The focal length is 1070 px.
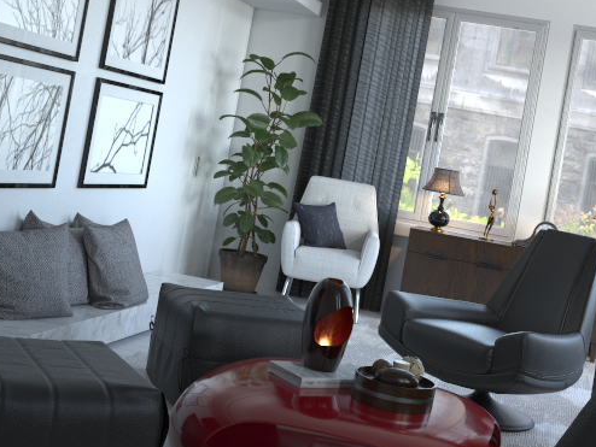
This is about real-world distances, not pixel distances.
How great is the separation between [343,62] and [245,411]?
174 inches

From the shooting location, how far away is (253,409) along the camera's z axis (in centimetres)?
299

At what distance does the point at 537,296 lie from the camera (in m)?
4.74

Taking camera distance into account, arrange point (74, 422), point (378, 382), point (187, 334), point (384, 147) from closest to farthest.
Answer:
point (74, 422) → point (378, 382) → point (187, 334) → point (384, 147)

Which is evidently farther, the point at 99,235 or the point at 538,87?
the point at 538,87

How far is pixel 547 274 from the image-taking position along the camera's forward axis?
475 cm

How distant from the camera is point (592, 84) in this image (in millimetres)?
6844

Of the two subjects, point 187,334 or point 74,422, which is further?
point 187,334

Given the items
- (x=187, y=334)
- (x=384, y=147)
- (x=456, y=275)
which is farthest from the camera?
(x=384, y=147)

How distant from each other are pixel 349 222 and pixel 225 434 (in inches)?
138

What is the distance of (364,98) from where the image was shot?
709 cm

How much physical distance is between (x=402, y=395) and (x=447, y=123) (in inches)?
166

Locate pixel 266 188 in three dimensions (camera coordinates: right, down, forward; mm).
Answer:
(-217, -243, 7384)

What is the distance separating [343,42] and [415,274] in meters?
1.65

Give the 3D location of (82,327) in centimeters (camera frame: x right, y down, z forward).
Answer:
(-87, 42, 447)

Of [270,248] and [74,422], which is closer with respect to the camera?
[74,422]

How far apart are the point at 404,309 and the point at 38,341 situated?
2003 millimetres

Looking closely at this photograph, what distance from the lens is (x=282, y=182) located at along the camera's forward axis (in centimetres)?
735

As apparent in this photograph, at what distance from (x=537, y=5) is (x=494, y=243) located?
165 centimetres

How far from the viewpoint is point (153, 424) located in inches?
103

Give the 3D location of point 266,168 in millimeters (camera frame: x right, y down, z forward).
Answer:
(-207, -365, 7026)

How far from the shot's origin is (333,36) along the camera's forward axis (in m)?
7.14

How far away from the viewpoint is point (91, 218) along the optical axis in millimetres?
5266
